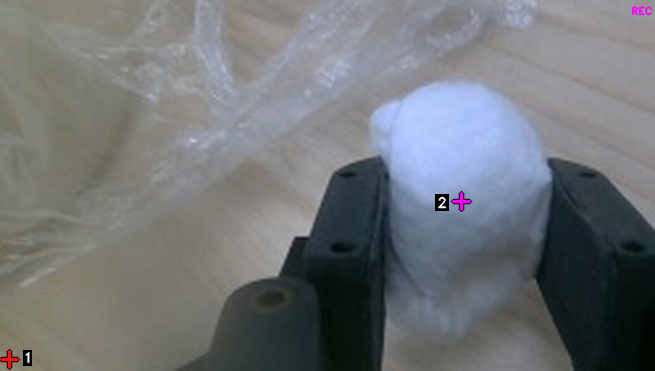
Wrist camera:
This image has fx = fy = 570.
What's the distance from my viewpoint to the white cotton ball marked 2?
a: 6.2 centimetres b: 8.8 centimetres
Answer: b
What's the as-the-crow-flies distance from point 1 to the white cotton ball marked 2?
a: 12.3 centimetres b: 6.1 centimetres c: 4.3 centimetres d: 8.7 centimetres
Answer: a
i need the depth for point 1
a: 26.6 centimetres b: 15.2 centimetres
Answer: b
